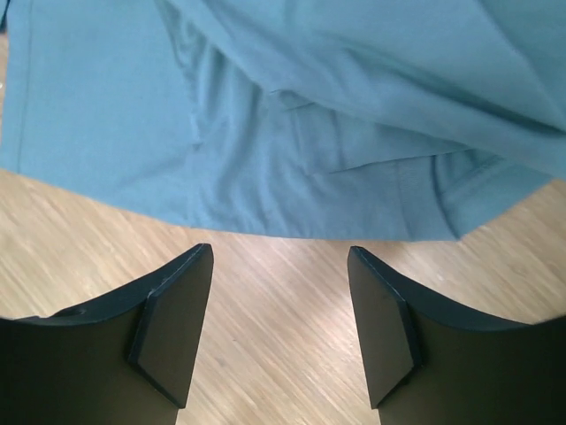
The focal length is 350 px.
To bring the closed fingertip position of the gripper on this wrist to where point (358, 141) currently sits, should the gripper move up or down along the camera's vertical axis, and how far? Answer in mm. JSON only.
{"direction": "up", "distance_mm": 64}

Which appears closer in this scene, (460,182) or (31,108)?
(460,182)

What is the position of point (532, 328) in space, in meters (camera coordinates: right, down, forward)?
(0.031, 0.014, 0.042)

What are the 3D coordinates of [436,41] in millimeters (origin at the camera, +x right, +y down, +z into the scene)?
(79, -89, 178)

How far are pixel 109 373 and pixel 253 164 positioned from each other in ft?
0.643

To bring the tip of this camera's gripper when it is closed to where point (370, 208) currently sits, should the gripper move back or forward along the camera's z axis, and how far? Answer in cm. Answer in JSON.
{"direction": "forward", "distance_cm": 8.1}

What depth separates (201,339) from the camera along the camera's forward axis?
284mm

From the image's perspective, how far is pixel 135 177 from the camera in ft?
0.916

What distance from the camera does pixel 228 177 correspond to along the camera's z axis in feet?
0.840

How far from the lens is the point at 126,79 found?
269 mm

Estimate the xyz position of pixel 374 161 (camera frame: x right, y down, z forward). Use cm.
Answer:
(5.8, -3.3, 22.3)

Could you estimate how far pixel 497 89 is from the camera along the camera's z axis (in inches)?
6.95

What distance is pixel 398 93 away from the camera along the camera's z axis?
0.201 meters

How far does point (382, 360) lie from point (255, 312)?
178mm

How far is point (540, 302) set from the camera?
0.688ft

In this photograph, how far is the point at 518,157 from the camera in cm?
19.4

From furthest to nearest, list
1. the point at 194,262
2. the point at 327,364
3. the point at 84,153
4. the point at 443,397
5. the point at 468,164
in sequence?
the point at 84,153
the point at 327,364
the point at 468,164
the point at 194,262
the point at 443,397

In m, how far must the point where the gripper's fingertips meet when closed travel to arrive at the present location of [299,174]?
0.102

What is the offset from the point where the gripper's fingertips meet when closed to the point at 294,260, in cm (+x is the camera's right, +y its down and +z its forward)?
(1.0, 1.7, 10.2)

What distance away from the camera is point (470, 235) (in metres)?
0.215

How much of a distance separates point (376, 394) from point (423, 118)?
0.501 ft

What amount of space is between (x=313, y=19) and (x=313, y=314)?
0.197 meters

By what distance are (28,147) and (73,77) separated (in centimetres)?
8.1

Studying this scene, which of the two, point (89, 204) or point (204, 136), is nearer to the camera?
point (204, 136)

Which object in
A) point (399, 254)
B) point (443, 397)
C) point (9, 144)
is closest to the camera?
point (443, 397)

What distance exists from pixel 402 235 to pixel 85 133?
26.4cm

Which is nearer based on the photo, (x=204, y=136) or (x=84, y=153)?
(x=204, y=136)
